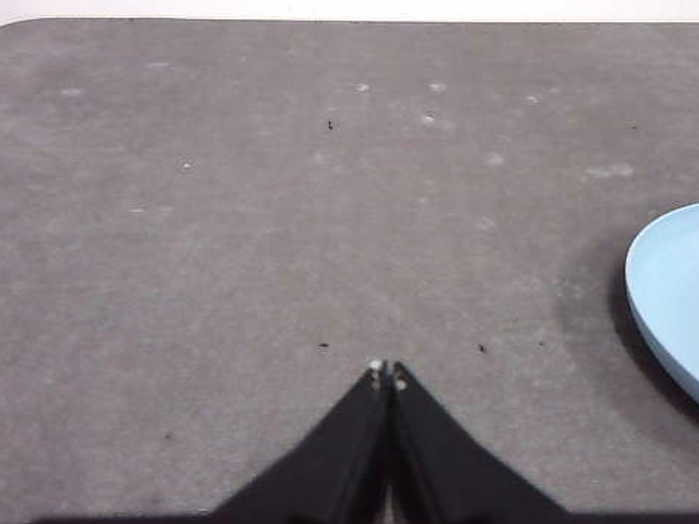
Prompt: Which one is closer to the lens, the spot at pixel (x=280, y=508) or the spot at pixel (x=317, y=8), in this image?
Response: The spot at pixel (x=280, y=508) is nearer the lens.

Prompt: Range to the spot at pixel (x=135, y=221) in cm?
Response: 39.7 cm or so.

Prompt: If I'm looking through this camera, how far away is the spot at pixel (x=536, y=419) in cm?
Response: Looks like 27.4 cm.

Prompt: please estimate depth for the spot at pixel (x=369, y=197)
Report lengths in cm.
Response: The depth is 42.1 cm.

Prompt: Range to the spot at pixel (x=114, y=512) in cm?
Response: I'd say 24.3 cm.

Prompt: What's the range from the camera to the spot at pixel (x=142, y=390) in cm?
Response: Maybe 28.9 cm.

